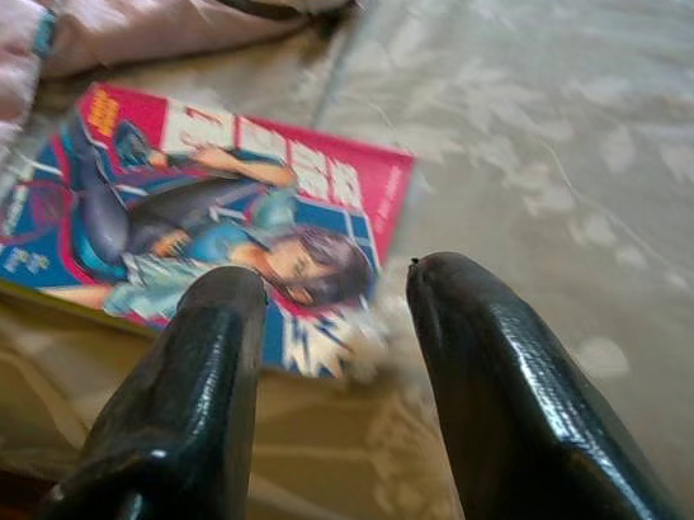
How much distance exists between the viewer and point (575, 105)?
12.90 inches

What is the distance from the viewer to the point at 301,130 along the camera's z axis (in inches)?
11.84

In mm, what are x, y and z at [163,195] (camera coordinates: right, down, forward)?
(-97, -34, 268)

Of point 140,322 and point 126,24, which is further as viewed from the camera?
point 126,24

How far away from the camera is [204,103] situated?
320 millimetres

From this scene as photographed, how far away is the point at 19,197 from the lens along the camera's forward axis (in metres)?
0.267

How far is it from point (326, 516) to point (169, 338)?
0.634 feet

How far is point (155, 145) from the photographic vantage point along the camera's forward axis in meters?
0.290

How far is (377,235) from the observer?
0.258 metres

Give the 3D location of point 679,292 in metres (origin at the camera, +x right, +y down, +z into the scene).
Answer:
(0.160, 0.016, 0.249)

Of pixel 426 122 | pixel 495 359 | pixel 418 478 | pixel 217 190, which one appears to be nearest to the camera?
pixel 495 359

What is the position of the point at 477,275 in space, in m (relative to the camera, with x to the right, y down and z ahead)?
(0.021, 0.003, 0.083)

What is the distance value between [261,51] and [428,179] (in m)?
0.155

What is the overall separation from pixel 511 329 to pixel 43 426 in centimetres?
25.6

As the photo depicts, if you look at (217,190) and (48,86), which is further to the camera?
(48,86)

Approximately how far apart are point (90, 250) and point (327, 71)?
19.0cm

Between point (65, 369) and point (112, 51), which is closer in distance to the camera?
point (65, 369)

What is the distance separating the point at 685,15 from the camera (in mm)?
390

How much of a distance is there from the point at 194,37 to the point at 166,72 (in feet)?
0.098

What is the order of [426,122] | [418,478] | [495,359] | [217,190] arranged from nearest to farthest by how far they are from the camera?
[495,359]
[418,478]
[217,190]
[426,122]

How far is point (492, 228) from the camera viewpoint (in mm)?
270

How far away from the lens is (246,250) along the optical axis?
249 millimetres

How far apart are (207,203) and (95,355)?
0.301 feet
